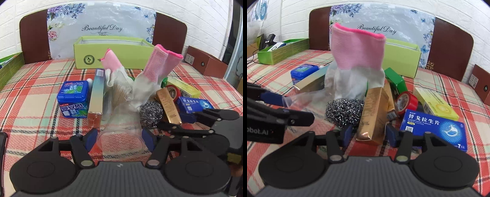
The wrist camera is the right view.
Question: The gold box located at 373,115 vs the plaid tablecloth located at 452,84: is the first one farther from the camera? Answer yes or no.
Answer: no

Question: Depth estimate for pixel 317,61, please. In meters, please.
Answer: Its depth is about 0.396 m.

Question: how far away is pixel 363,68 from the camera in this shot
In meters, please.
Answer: Approximately 0.155 m.

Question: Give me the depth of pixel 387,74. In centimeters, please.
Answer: Looks like 22.7 cm.

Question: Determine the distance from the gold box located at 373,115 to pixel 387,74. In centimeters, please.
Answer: My estimate is 11.5 cm.

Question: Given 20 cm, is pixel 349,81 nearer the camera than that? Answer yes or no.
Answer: yes

